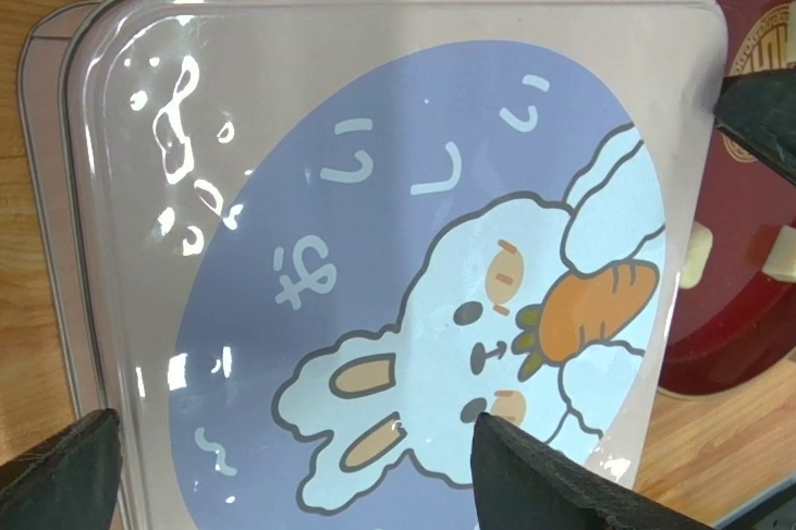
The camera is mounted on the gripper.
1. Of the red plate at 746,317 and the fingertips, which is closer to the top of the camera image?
the red plate at 746,317
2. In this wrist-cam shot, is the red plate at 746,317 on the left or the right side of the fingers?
right
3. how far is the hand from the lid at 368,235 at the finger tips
48 mm
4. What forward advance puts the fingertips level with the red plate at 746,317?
191 mm
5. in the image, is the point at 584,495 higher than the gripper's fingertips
no
